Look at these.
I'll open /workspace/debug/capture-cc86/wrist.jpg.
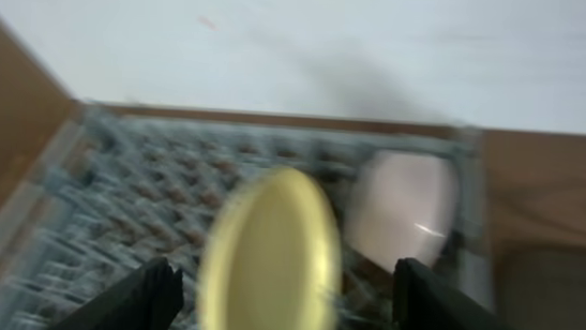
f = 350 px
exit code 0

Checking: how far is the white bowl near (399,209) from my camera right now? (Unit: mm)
297 millimetres
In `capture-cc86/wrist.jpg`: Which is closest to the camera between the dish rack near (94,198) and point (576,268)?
point (576,268)
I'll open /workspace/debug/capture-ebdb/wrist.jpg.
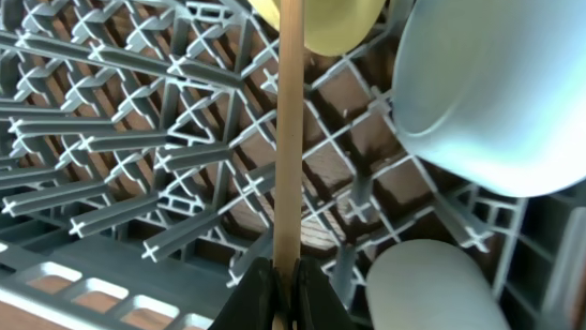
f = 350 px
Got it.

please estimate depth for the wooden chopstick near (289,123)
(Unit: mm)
94 millimetres
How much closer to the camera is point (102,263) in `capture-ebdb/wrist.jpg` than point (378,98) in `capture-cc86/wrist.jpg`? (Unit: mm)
203 millimetres
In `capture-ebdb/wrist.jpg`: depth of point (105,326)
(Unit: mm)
201 millimetres
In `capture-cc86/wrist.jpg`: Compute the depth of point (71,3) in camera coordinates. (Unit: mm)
442 millimetres
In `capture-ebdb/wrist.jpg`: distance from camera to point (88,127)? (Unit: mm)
259 millimetres
